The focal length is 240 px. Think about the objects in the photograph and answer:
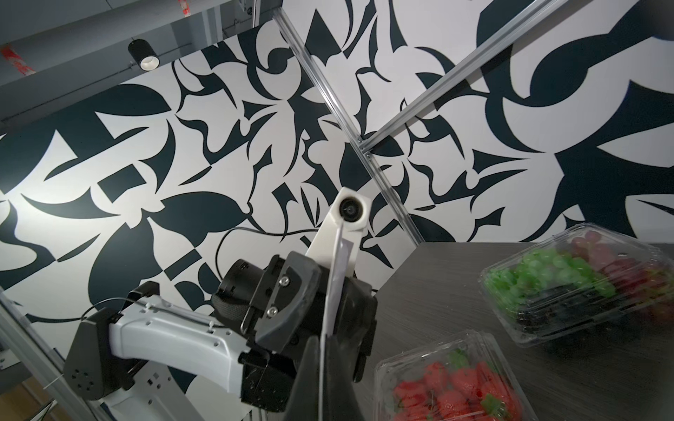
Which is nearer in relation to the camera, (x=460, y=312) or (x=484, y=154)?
(x=460, y=312)

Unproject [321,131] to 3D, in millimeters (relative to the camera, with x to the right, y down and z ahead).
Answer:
(-11, -272, 847)

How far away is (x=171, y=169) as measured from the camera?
670 millimetres

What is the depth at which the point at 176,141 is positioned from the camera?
26.80 inches

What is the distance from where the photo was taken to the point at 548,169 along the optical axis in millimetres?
474

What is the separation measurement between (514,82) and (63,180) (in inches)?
40.55

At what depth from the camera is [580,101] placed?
0.390 metres

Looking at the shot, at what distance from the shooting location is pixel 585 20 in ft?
1.118

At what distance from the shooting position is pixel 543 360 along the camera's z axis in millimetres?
349

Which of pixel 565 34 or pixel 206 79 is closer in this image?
pixel 565 34

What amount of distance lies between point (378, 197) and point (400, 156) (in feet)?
0.600

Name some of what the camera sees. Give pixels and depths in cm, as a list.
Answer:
- strawberry box (452,382): 34.6 cm

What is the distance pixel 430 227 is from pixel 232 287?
76.6 cm

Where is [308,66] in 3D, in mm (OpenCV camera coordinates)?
(-58, -483, 831)

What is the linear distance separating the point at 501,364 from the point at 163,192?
2.649 ft

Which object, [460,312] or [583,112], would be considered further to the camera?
[460,312]

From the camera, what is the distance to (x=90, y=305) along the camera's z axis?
0.581 m

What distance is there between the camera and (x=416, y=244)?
924 millimetres
